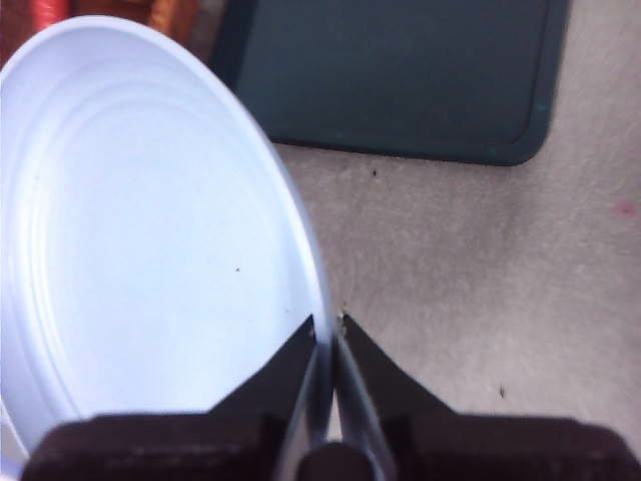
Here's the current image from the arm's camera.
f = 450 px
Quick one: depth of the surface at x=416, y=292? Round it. About 30 centimeters
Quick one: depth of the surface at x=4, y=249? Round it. About 21 centimeters
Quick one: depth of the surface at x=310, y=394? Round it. About 11 centimeters
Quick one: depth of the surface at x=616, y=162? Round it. About 28 centimeters
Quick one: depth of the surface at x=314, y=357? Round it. About 11 centimeters
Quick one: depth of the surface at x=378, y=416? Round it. About 8 centimeters
